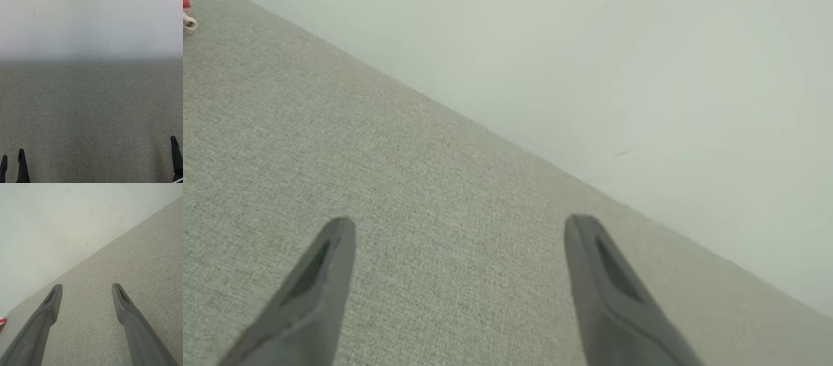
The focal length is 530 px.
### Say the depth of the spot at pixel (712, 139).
67.6 cm

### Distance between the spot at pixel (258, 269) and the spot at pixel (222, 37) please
22.4 cm

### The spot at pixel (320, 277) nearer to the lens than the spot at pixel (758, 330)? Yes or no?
yes

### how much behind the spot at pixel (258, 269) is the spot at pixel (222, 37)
14.3 cm

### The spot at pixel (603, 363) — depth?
8.9 cm

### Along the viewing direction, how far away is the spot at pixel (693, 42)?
62.3 cm

